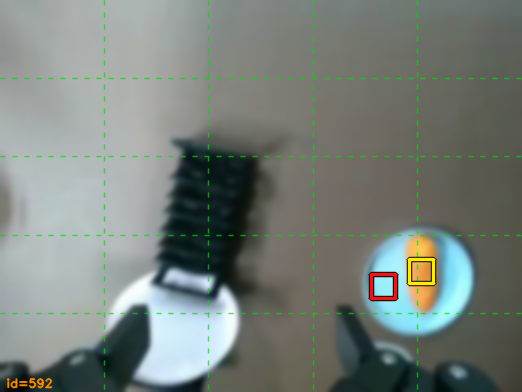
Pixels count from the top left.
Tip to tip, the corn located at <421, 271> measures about 13.9 cm.
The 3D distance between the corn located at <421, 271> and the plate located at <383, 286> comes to 6.7 cm.
